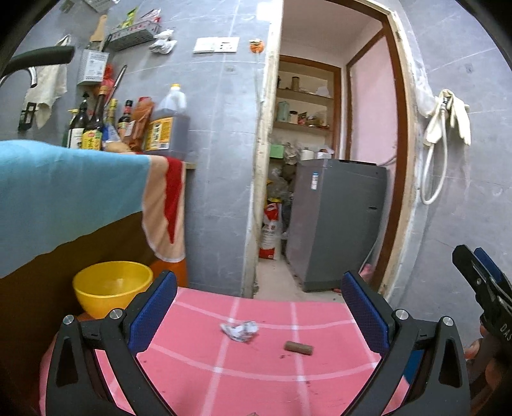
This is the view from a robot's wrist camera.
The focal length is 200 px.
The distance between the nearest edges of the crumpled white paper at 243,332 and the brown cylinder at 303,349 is 1.8 inches.
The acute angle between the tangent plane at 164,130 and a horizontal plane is 88°.
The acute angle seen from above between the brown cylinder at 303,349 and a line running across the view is 22°.
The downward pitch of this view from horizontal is 10°.
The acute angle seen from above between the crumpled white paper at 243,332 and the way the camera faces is 88°.
